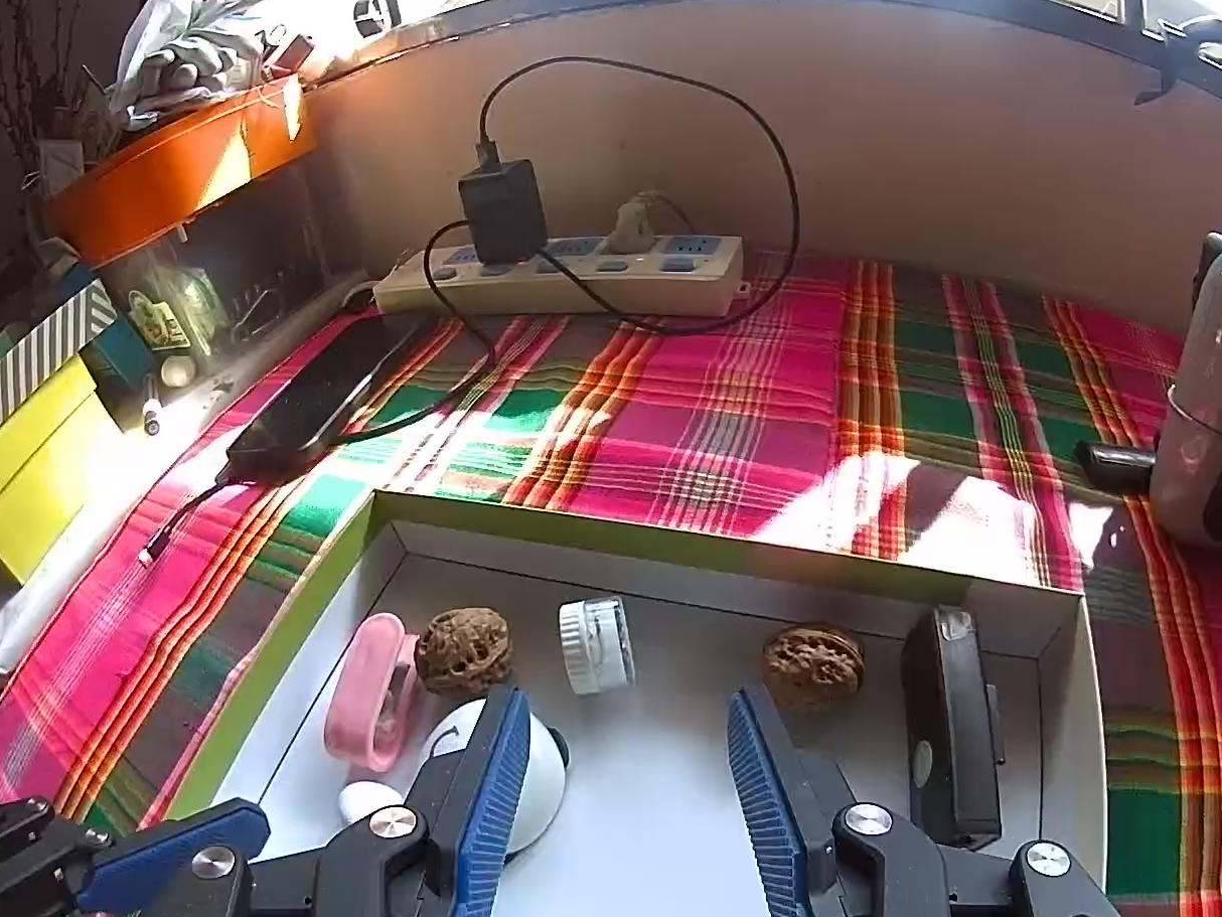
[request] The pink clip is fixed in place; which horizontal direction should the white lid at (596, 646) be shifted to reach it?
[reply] left
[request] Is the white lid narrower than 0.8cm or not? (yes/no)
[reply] no
